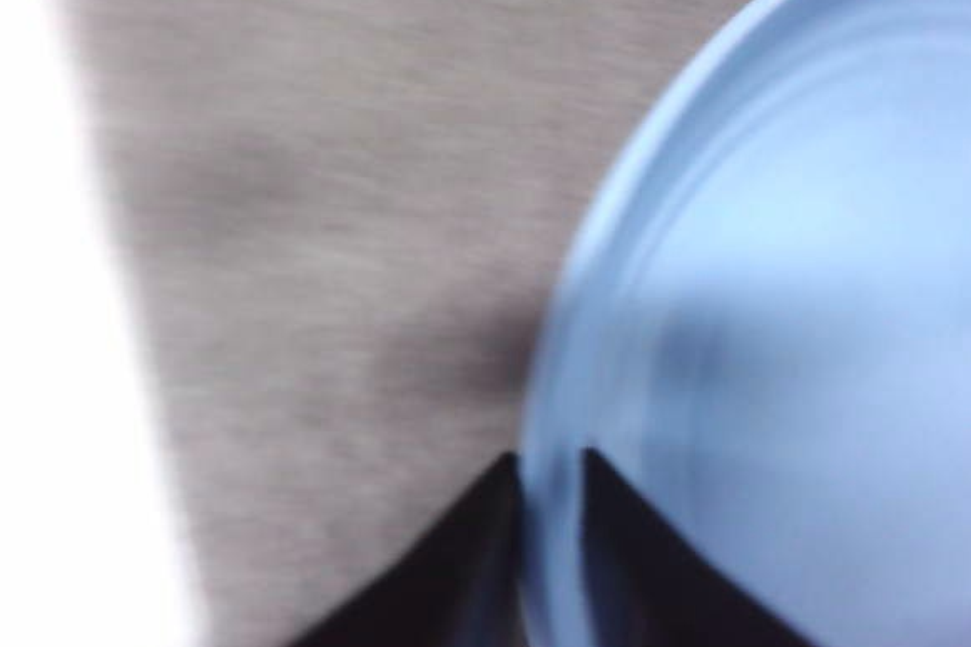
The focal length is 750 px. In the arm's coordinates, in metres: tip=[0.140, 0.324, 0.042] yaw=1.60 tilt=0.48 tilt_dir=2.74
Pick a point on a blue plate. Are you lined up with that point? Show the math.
Blue plate: at (808, 335)
Where the gripper would land: (536, 463)
Error right in the image ≈ 0.055 m
Error up in the image ≈ 0.023 m
Image right, in the arm's axes = (cos(yaw), sin(yaw)) = (cos(1.60), sin(1.60)) = (-0.029, 1.000)
Image up, in the arm's axes = (-sin(yaw), cos(yaw)) = (-1.000, -0.029)
Move = error right * image right + error up * image up = 0.055 * (-0.029, 1.000) + 0.023 * (-1.000, -0.029) = (-0.025, 0.054) m
Goal = tip + move = (0.140, 0.324) + (-0.025, 0.054) = (0.115, 0.378) m
Length of the move = sqrt((-0.025)^2 + 0.054^2) = 0.060 m
Lined up (within 0.02 m)? 0.060 >= 0.02, so no
